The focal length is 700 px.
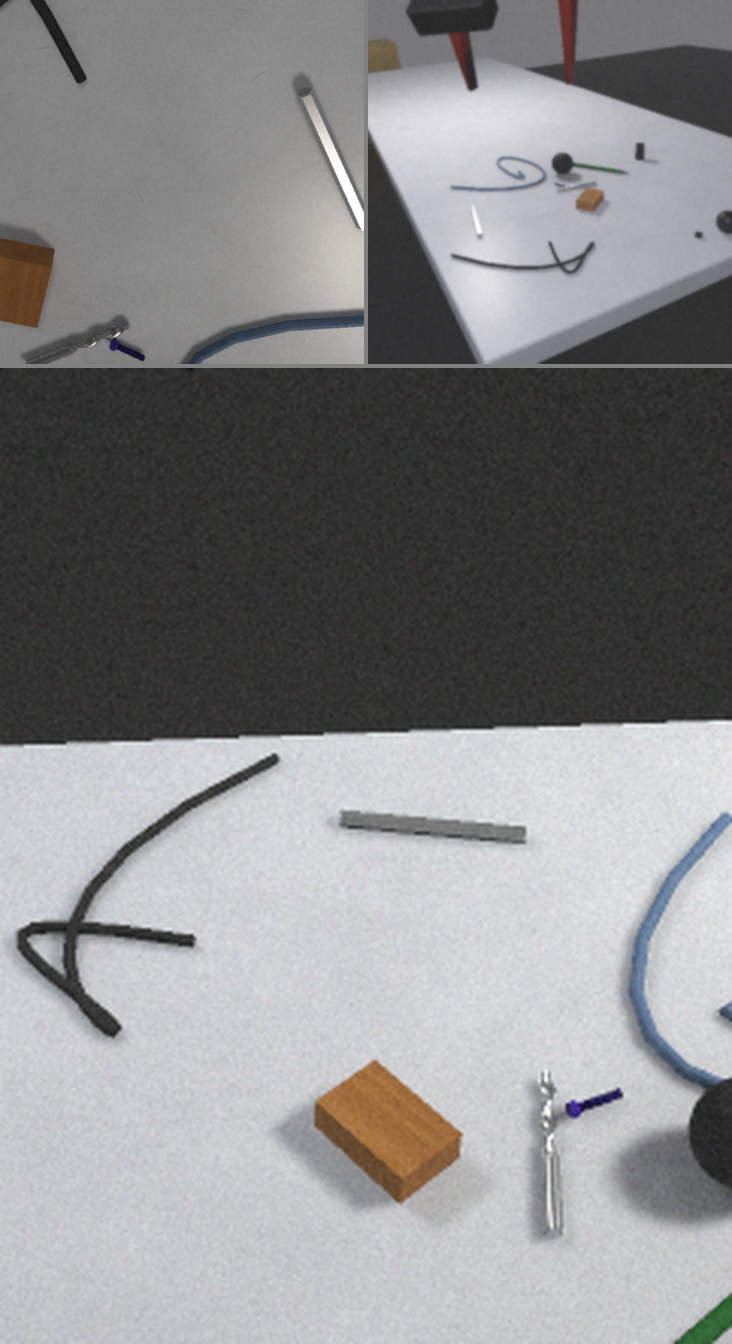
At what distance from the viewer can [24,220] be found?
35.4 cm

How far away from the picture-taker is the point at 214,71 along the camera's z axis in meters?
0.313

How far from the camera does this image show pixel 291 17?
0.301m

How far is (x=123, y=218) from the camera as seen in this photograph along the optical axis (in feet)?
1.168

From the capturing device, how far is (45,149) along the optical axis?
0.330 meters

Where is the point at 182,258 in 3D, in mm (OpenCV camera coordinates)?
(0, 40, 372)

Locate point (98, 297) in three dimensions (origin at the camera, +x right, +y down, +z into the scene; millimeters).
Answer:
(-46, 64, 385)

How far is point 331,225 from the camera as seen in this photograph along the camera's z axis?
1.196 feet

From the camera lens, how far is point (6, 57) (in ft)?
0.993

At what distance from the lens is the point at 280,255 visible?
374 millimetres

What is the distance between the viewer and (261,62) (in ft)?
1.023
